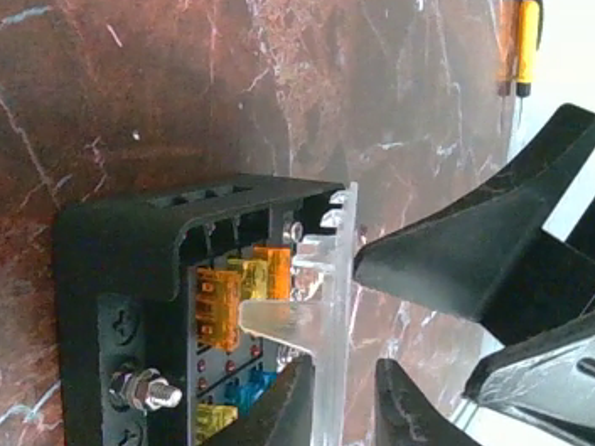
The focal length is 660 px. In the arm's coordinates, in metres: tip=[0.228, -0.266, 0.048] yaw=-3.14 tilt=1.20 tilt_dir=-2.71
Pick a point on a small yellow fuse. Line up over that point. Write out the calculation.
Small yellow fuse: at (251, 268)
Where the gripper would land: (234, 344)
Gap right in the image ~ 0.014 m
Gap up in the image ~ 0.014 m
Image right, in the arm's axes = (cos(yaw), sin(yaw)) = (cos(-3.14), sin(-3.14)) = (-1.000, -0.002)
Image up, in the arm's axes = (-sin(yaw), cos(yaw)) = (0.002, -1.000)
Move = gap right * image right + gap up * image up = 0.014 * (-1.000, -0.002) + 0.014 * (0.002, -1.000) = (-0.014, -0.014) m
Goal = tip + move = (0.228, -0.266) + (-0.014, -0.014) = (0.214, -0.280) m
Length of the move = sqrt((-0.014)**2 + (-0.014)**2) = 0.01980 m
Already lined up (within 0.02 m)? 0.01980 < 0.02, so yes
